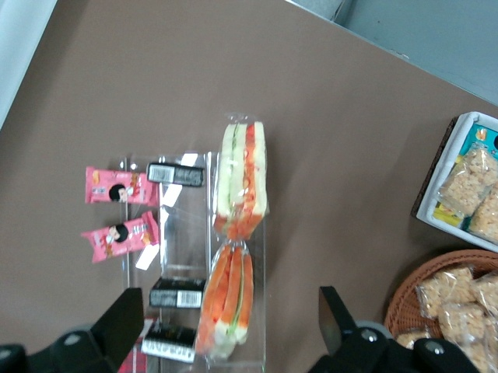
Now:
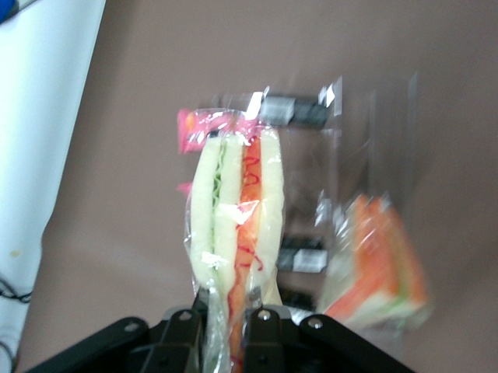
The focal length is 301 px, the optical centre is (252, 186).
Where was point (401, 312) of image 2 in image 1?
[238, 335]
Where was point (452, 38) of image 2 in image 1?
[311, 122]
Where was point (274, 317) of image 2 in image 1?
on the gripper
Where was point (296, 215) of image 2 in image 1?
[194, 260]
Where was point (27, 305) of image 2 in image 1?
out of view
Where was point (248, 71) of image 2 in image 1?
[154, 136]
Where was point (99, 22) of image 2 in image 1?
[19, 83]
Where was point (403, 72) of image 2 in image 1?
[278, 144]
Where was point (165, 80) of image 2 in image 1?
[79, 138]
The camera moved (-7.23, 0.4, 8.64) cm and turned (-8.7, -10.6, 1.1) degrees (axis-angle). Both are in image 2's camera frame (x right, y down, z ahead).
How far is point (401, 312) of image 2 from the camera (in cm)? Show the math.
Same point in image 1: (238, 335)
Lens distortion: small
Without the rotation = (238, 335) rotated by (8.7, 10.6, -1.1) degrees = (296, 282)
Parallax in x = 296 − 401 = -105 px
Pixels from centre = 296 − 252 = 44 px
Depth = (focal length × move right − pixels from centre × move ahead) / parallax = (301 × (-7.23) − 44 × 8.64) / (-105) = (-2176.23 − 380.16) / (-105) = -2556.39 / (-105) = 24.3 cm
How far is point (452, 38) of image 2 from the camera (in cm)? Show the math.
Same point in image 1: (311, 122)
Lens distortion: small
Without the rotation = (311, 122) rotated by (8.7, 10.6, -1.1) degrees = (374, 65)
Parallax in x = 374 − 452 = -78 px
Pixels from centre = 374 − 252 = 122 px
Depth = (focal length × move right − pixels from centre × move ahead) / parallax = (301 × (-7.23) − 122 × 8.64) / (-78) = (-2176.23 − 1054.08) / (-78) = -3230.31 / (-78) = 41.4 cm
